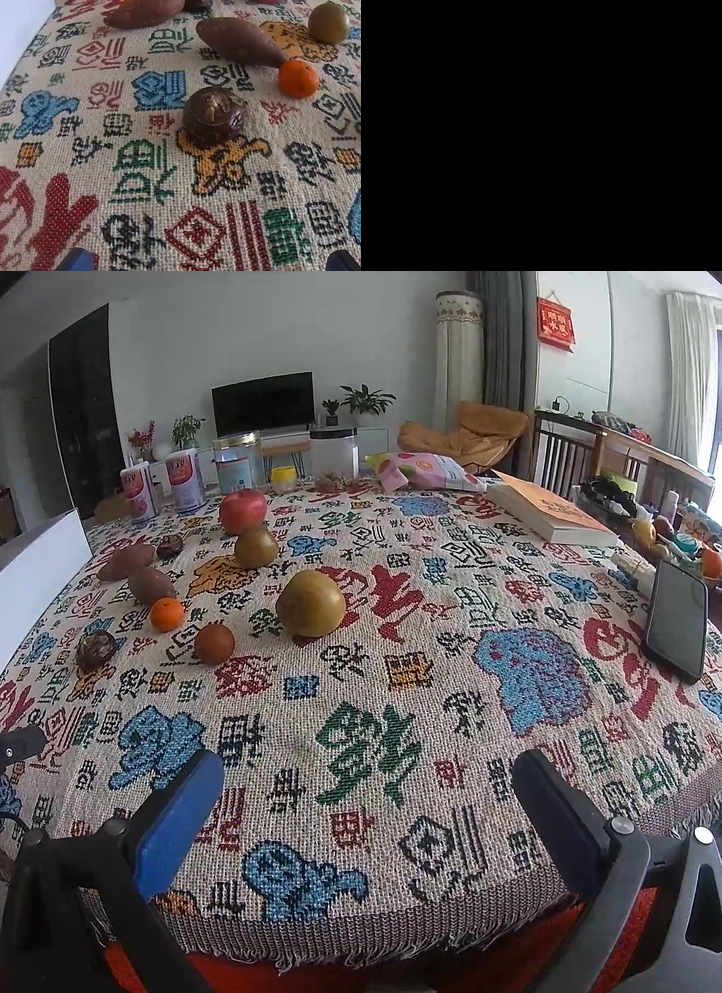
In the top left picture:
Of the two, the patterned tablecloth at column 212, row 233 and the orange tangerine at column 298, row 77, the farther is the orange tangerine.
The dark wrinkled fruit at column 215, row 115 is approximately 4cm in width.
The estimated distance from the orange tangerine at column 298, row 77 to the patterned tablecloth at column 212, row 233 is 13cm.
